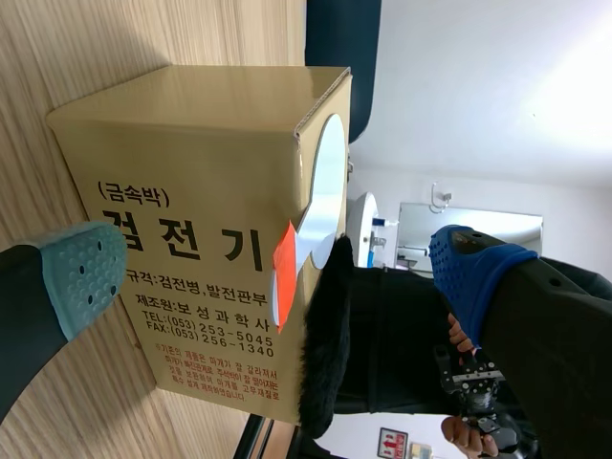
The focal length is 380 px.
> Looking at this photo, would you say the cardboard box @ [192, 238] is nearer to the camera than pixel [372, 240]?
yes
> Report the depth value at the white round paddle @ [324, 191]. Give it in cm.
16.0
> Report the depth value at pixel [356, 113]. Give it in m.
0.707
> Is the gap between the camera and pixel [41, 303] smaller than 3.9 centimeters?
no
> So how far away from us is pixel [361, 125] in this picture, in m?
0.725
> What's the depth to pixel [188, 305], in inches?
7.1
